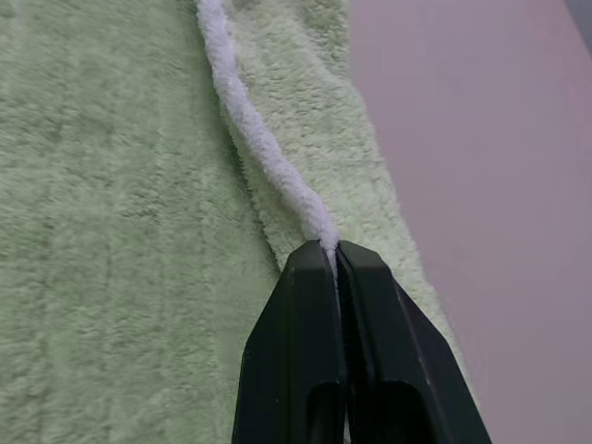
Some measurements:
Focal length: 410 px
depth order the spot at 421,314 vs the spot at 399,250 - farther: the spot at 399,250
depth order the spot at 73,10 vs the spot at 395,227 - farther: the spot at 395,227
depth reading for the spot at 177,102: 4.3 in
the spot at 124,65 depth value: 4.1 in
